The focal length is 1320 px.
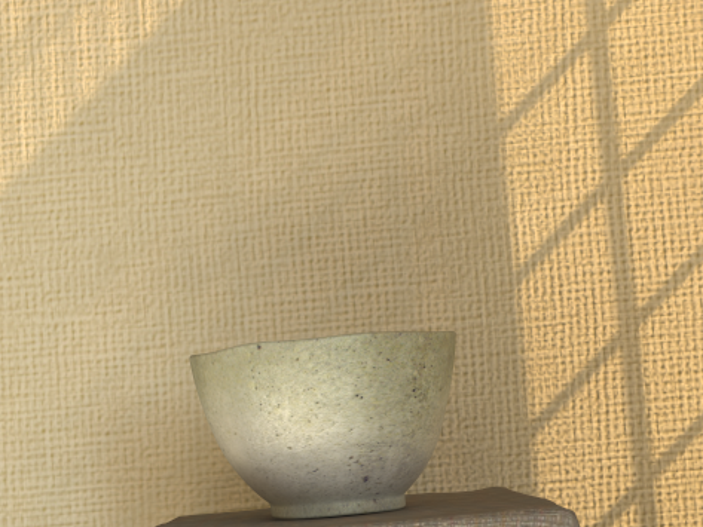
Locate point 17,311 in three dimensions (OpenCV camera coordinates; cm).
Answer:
(-56, 8, 218)

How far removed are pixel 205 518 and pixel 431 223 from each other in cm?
65

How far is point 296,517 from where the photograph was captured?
168cm

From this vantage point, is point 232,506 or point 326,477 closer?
point 326,477

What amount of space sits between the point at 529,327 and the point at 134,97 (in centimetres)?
76

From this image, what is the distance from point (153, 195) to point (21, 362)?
0.36 meters

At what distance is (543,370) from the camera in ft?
7.17

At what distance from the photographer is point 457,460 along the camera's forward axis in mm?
2162

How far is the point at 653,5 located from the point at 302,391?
104 centimetres

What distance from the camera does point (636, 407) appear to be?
7.15ft

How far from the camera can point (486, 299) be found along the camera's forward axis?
2199 mm

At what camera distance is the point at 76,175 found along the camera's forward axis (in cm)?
221

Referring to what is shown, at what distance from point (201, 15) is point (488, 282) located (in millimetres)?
658

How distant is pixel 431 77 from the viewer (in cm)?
224

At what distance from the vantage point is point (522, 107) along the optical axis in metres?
2.24

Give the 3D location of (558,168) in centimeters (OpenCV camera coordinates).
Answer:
(34, -15, 223)

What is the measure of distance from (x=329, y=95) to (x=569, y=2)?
427mm

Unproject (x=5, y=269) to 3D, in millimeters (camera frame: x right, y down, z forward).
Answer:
(-581, 9, 2184)

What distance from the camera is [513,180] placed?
7.30ft

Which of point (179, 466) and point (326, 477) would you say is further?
point (179, 466)
